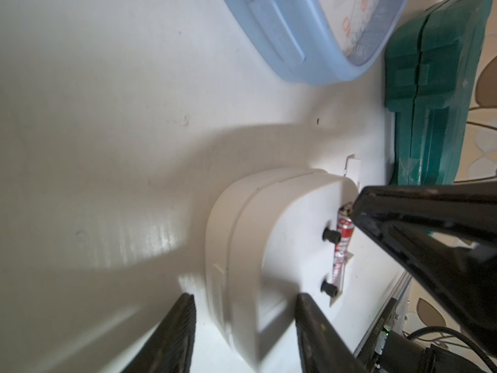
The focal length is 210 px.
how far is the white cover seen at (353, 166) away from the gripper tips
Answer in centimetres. 16.1 centimetres
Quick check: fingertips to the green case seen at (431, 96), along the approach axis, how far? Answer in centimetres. 14.6 centimetres
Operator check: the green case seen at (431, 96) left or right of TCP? right
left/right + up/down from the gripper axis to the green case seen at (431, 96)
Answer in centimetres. 17.4 centimetres to the right and 7.1 centimetres up
